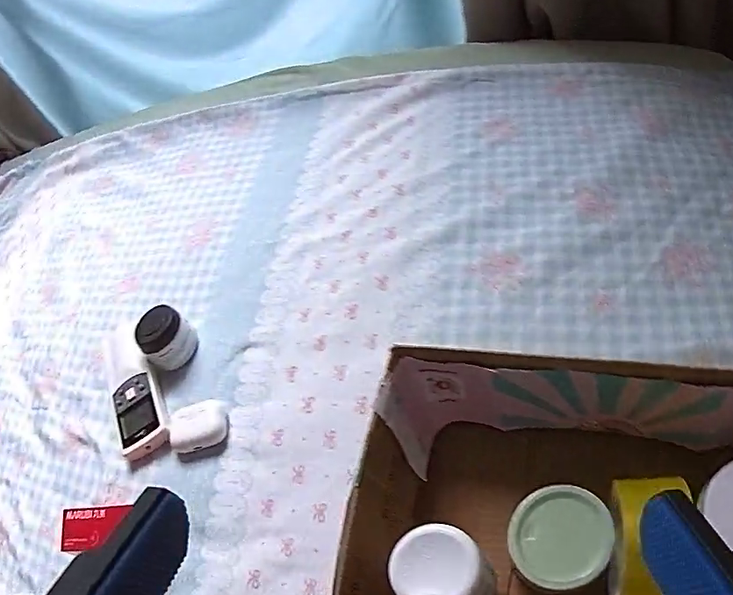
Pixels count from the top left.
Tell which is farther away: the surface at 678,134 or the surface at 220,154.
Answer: surface at 220,154
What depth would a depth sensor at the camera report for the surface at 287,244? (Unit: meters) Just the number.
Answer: 0.564
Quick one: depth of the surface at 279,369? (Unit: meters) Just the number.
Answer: 0.478
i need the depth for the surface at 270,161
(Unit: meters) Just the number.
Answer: 0.659
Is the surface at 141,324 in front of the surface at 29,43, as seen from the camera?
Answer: yes
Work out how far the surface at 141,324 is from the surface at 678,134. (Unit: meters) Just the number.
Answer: 0.602
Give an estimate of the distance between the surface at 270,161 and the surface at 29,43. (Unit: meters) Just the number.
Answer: 0.901
